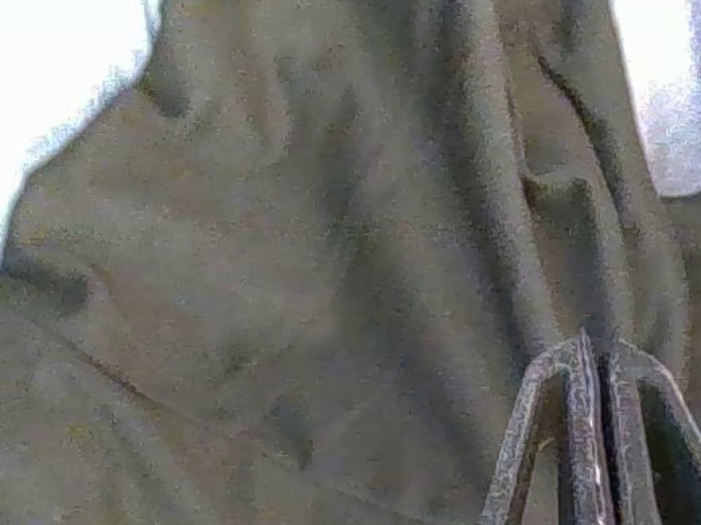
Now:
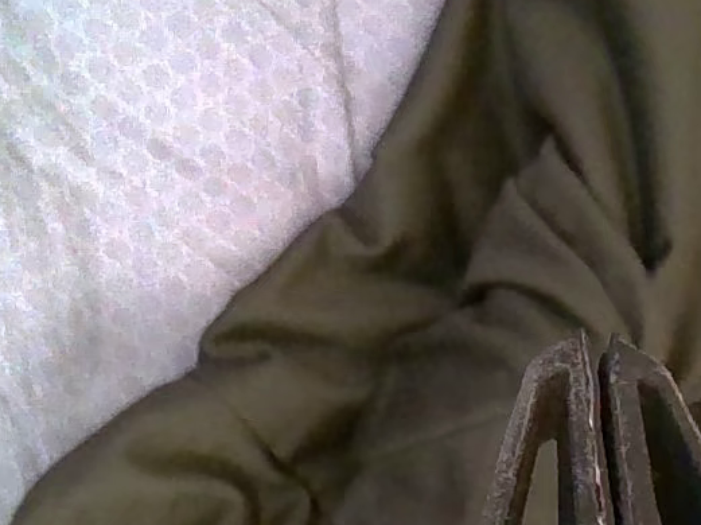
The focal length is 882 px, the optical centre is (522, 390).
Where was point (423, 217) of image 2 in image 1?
[230, 80]
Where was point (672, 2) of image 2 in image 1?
out of view
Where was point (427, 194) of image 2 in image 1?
[232, 67]
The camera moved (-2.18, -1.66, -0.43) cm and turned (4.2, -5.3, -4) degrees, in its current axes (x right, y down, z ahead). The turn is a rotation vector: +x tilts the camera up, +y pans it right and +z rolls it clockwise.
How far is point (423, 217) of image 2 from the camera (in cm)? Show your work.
Match in image 1: (230, 80)
Lens distortion: small
Corrected for the turn = (230, 80) rotated by (-4.2, 5.3, 4) degrees = (342, 142)
Disparity in x = 342 - 423 = -81 px
Pixels from centre = 342 - 522 = -180 px
Depth = (focal length * move right - pixels from centre * move ahead) / disparity = (882 * (-2.18) - (-180) * (-0.43)) / (-81) = (-1922.76 - 77.4) / (-81) = -2000.16 / (-81) = 24.7 cm
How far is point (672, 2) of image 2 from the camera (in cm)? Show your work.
Match in image 1: out of view, so can't triangulate
Depth ≈ 21.0 cm
